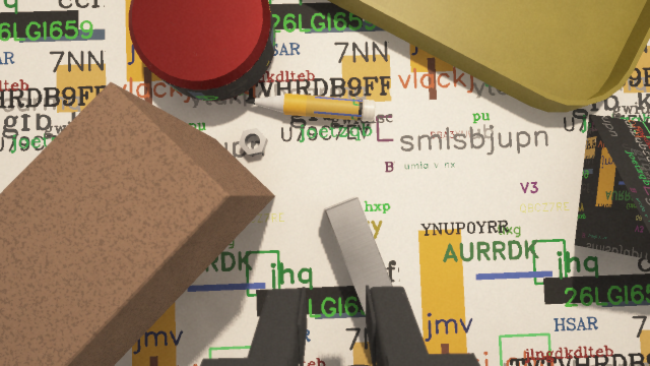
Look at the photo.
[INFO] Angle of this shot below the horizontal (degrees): 88
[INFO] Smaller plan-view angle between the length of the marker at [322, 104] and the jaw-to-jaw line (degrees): 6
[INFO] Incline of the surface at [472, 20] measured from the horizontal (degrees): 0
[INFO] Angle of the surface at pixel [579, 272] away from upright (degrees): 90
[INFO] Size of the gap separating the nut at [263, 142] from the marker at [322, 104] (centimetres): 1.4
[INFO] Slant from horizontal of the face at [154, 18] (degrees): 0
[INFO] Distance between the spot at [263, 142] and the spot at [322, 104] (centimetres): 4.6
